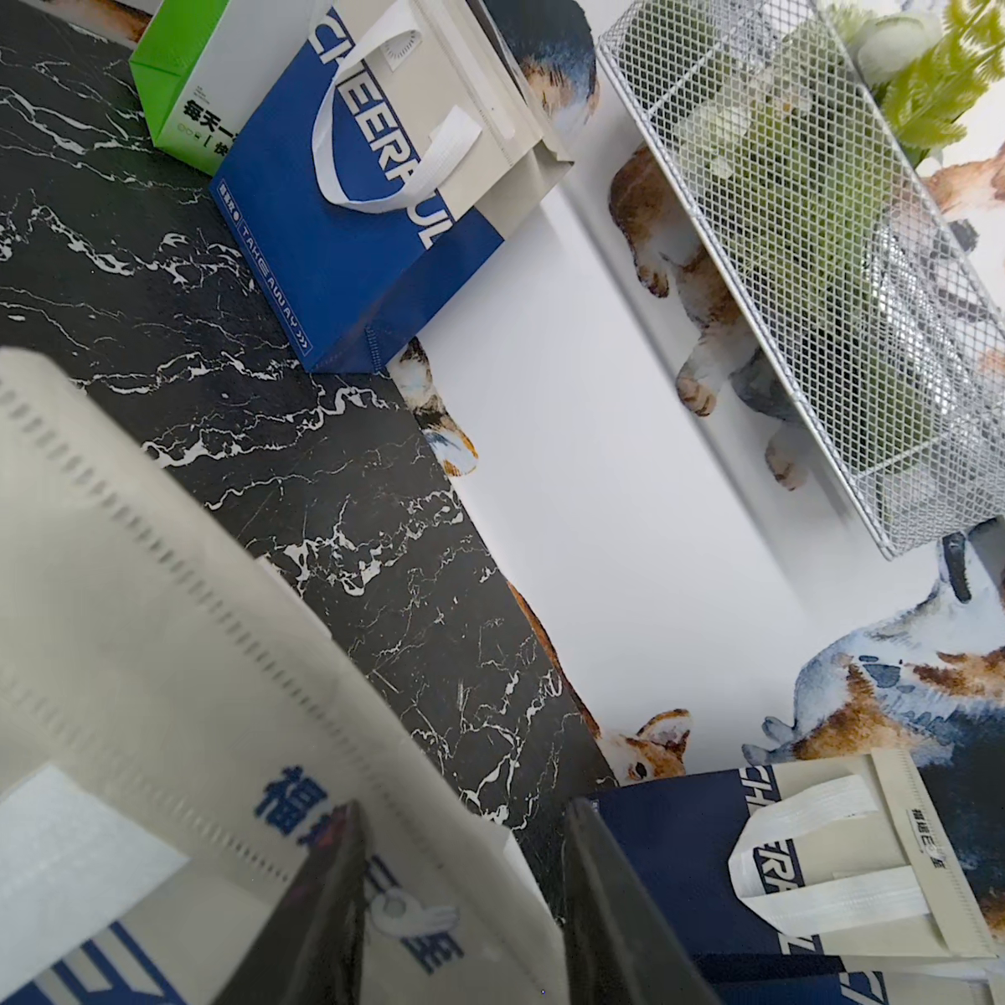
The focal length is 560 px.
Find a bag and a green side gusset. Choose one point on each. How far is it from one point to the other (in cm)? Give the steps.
Bag: pixel (394, 158), depth ≈ 44.5 cm
Green side gusset: pixel (176, 36), depth ≈ 47.1 cm
Difference in the image plane ≈ 21.7 cm
Depth difference = 47.1 − 44.5 = 2.6 cm
Distance = √(difference in the image plane² + depth difference²) = √(21.7² + 2.6²) = 21.9 cm
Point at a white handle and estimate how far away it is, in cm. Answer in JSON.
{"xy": [455, 134], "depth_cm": 41.3}
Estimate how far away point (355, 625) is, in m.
0.435
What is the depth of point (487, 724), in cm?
50.1
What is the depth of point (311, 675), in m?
0.085
